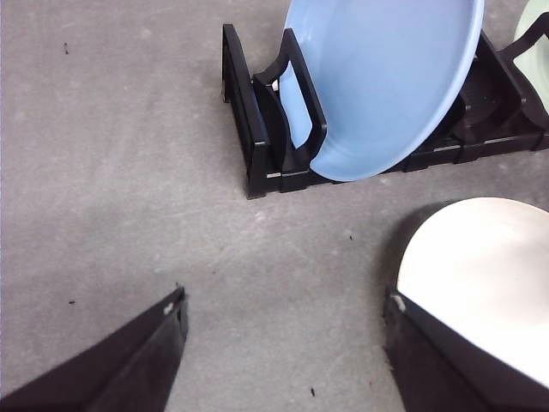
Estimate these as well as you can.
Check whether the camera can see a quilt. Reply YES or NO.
NO
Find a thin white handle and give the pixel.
The camera can't see the thin white handle from here.
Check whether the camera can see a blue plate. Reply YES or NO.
YES
